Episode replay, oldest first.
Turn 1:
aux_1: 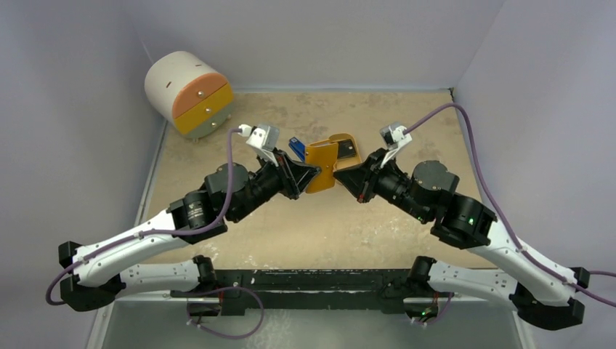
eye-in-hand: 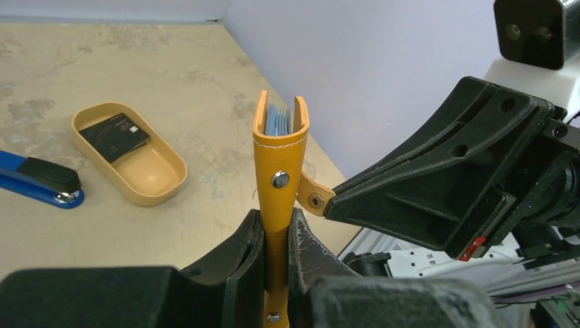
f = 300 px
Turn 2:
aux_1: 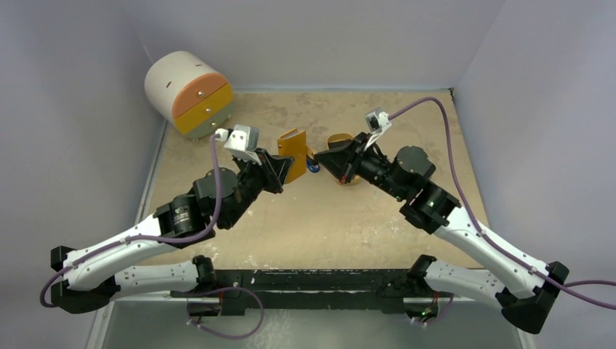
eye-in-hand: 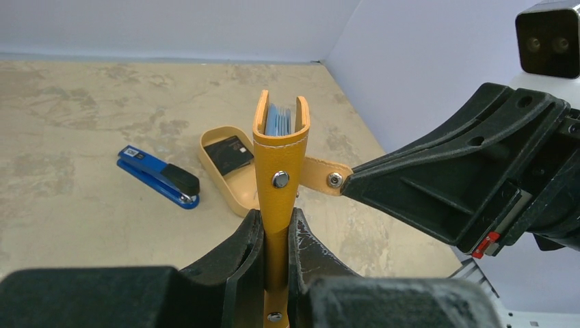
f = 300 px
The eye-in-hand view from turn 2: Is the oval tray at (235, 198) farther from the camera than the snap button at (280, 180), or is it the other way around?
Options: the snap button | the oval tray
the oval tray
